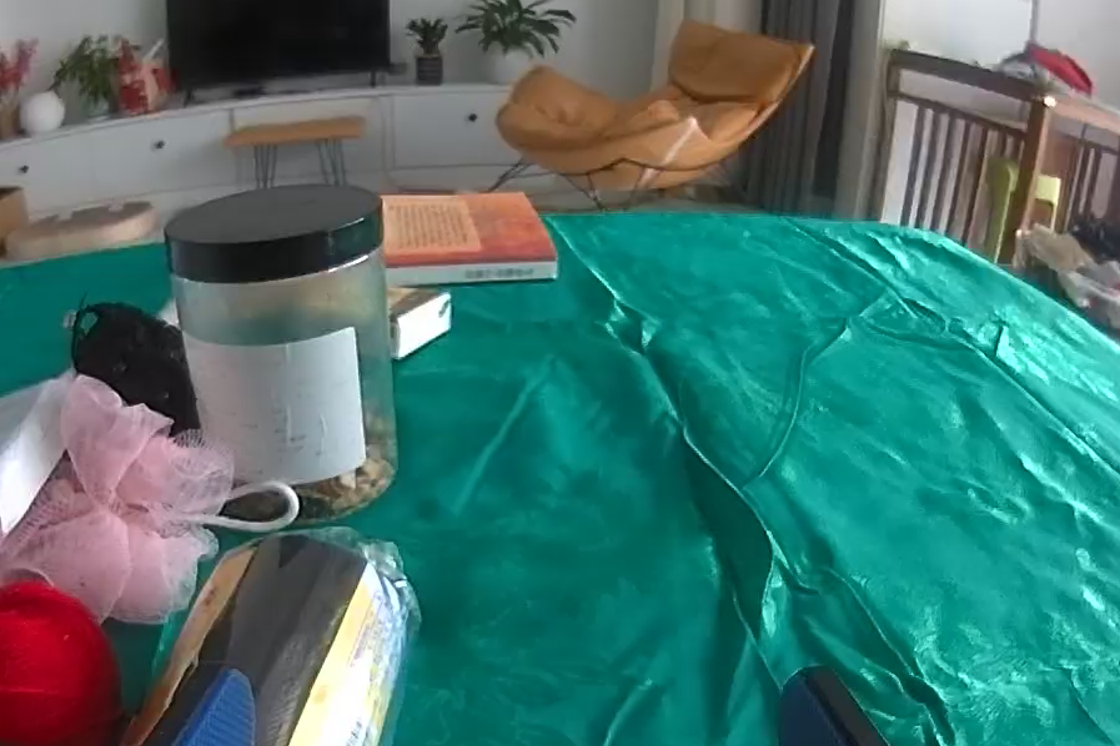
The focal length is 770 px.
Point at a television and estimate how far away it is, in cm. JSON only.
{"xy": [320, 14], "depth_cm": 250.2}
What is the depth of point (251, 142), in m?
2.43
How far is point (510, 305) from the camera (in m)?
0.47
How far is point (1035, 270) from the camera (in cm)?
77.5
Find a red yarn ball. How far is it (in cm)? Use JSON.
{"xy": [15, 678], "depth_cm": 16.3}
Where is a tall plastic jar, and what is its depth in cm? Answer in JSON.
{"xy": [279, 278], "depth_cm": 24.0}
